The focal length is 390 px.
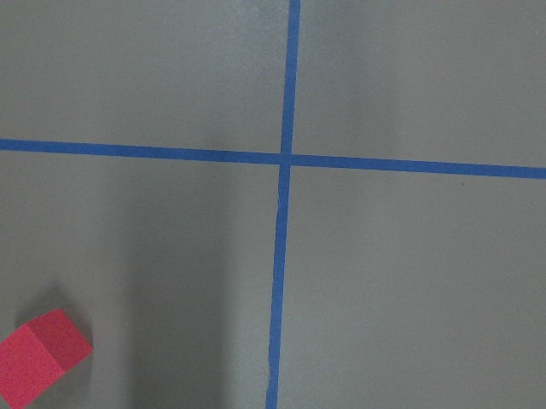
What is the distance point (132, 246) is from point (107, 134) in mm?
103

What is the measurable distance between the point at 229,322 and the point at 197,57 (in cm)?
23.7

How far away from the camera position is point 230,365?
34.7cm

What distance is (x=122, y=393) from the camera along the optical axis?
0.347 meters

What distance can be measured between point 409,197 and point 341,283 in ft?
0.316

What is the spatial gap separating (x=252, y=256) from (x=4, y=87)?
0.885ft

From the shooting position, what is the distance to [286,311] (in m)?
0.347

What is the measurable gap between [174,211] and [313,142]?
13.7 centimetres

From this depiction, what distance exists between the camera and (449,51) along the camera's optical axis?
13.68 inches

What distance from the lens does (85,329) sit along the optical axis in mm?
348

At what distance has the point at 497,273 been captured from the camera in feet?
1.133

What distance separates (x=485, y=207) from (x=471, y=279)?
0.064 metres

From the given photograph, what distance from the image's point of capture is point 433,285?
346mm

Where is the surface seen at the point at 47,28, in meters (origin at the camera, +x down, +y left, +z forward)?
(-0.157, 0.202, 0.351)

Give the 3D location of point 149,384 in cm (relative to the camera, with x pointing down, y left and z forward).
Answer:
(16.1, 10.9, 34.7)

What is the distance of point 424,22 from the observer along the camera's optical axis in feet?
1.142

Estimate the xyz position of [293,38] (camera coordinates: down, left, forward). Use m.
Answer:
(-0.146, -0.018, 0.349)

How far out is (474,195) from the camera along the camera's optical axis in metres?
0.346
